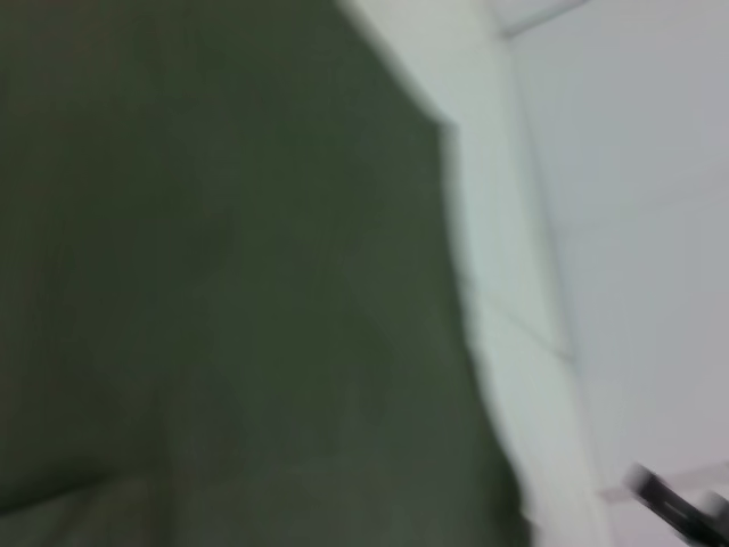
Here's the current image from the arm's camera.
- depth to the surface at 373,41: 23 inches.
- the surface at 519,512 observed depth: 22 inches.
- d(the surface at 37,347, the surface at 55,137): 3 inches.
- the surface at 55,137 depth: 10 inches.
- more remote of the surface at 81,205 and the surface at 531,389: The surface at 531,389.
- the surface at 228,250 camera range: 13 inches.
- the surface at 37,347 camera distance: 9 inches.
